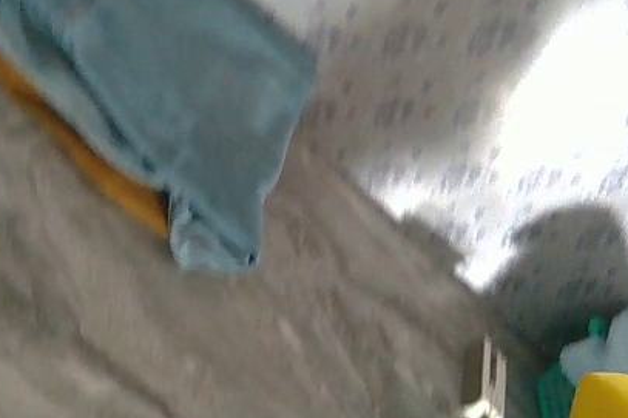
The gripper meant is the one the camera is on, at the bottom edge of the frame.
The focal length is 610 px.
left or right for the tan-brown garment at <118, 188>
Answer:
left
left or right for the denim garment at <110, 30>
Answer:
left
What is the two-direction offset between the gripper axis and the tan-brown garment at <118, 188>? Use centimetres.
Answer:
11 cm left, 13 cm down
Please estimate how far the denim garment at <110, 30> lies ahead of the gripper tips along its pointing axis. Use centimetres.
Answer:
39 cm
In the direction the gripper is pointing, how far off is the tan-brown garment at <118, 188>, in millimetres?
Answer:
339 mm
